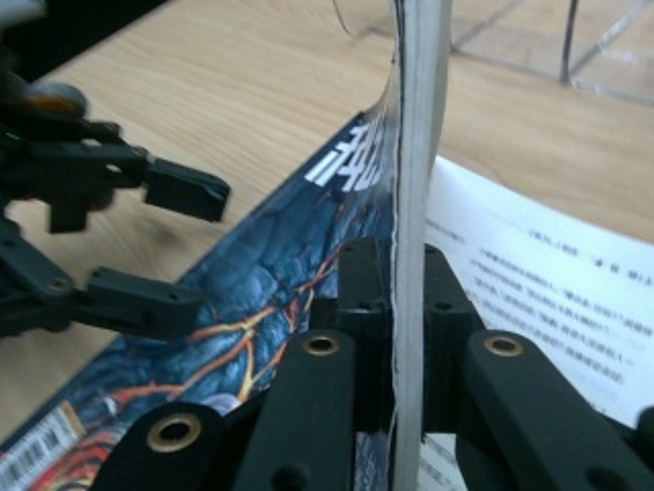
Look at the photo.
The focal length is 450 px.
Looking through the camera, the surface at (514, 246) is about 185 millimetres away.
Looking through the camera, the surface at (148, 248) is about 250 millimetres away.
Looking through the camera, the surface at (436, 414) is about 78 millimetres away.
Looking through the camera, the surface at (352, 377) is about 64 millimetres away.
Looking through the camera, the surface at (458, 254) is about 190 millimetres away.
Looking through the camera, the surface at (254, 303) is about 195 millimetres away.
